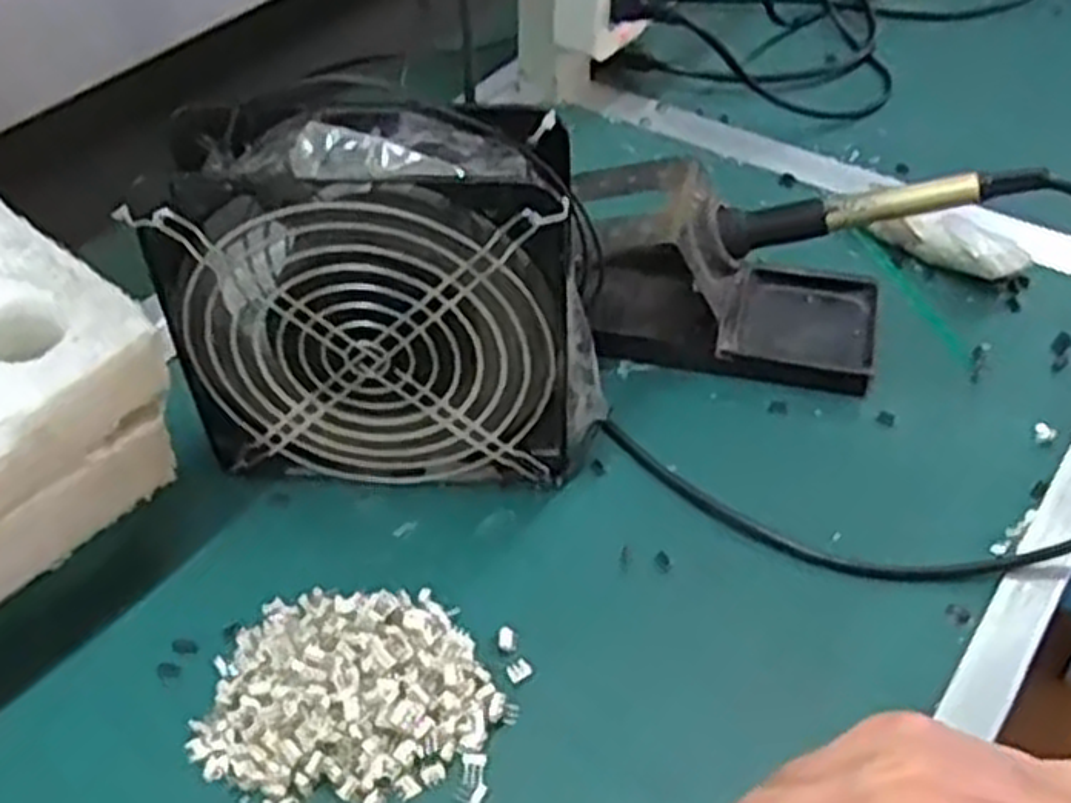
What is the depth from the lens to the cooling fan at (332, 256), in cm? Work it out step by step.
Edge pixels: (117, 214), (576, 217)
True span across the view ≈ 17.8 cm
Span in pixels = √((576 − 117)² + (217 − 214)²) = 459 px
Focal length ≈ 1070 px
Distance from the camera = focal length × true span ÷ span in pixels = 1070 × 17.8 ÷ 459 = 41.5 cm
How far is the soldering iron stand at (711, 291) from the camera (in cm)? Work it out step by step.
Edge pixels: (601, 250), (877, 293)
True span across the view ≈ 12.8 cm
Span in pixels = √((877 − 601)² + (293 − 250)²) = 279 px
Distance from the camera = focal length × true span ÷ span in pixels = 1070 × 12.8 ÷ 279 = 49.1 cm
